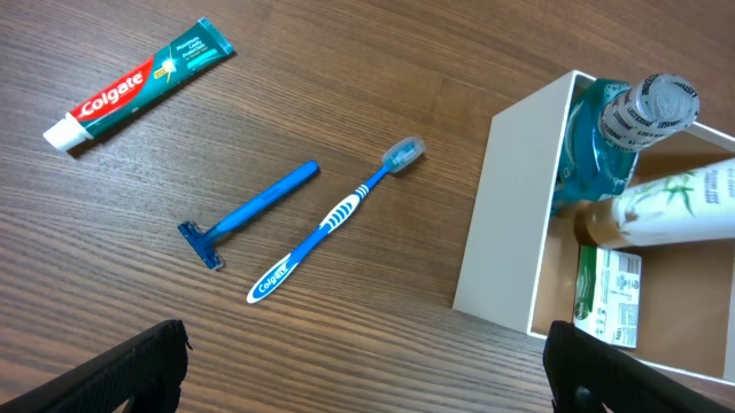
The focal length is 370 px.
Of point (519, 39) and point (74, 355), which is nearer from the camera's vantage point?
point (74, 355)

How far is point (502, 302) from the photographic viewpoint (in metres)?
0.257

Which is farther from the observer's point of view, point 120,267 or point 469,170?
point 469,170

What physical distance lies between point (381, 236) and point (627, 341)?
0.794 ft

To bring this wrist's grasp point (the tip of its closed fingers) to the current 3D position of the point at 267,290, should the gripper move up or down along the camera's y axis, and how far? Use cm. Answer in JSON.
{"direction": "down", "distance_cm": 2.9}

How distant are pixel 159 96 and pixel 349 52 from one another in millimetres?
159

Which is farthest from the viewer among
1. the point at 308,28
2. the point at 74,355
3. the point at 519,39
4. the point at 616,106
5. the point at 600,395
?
the point at 519,39

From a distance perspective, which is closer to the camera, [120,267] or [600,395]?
[600,395]

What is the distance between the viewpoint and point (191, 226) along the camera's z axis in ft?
0.894

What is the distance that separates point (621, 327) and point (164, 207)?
398mm

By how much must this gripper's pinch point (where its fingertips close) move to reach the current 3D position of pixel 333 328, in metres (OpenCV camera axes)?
(-0.027, 0.063, 0.203)

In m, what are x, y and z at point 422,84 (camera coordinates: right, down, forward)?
(0.049, -0.113, 0.341)

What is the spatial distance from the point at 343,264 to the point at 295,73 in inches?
6.47

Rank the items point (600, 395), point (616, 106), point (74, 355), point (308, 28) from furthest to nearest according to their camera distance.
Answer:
point (308, 28) → point (74, 355) → point (616, 106) → point (600, 395)

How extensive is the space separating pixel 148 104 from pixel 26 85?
7.9cm

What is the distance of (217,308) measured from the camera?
10.95 inches

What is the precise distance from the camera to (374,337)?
30.5 cm

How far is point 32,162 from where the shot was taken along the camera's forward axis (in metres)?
0.259

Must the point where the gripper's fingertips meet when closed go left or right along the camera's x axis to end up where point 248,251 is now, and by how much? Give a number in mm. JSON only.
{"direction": "left", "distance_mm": 91}

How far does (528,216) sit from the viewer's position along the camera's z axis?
0.255 metres

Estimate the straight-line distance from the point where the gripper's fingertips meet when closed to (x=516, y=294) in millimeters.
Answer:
181

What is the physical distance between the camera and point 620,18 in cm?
41.2

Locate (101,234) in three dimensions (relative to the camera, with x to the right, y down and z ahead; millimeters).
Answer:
(-191, 19, 264)

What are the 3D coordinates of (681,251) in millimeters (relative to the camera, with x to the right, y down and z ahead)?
(280, 39, 329)

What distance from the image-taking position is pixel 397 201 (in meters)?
0.323

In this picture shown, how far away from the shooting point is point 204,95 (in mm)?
293
